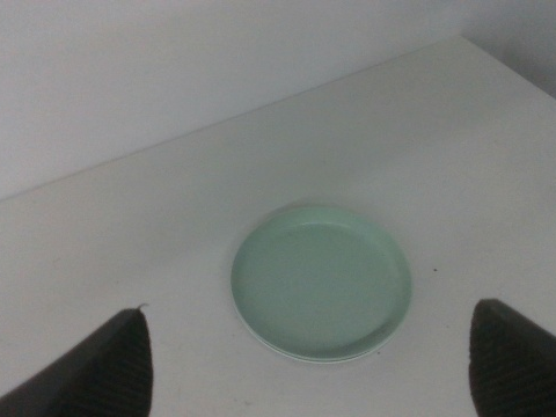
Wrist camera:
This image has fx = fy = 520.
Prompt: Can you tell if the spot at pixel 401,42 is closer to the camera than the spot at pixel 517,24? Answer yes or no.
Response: Yes

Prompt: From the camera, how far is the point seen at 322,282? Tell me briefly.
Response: About 561 mm from the camera.

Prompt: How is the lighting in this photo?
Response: Dim and soft

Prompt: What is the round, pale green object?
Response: A shallow plate or dish

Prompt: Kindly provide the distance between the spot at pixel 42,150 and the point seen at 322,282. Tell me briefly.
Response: 357 mm

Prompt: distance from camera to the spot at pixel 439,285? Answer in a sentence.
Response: The camera is 557 mm from the spot at pixel 439,285.

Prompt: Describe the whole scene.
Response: A round, shallow, pale green plate or dish sits empty on a plain whitish surface, with pale walls behind it. Two dark gripper fingers show at the lower left and lower right edges. A few small dark specks are visible on the surface.

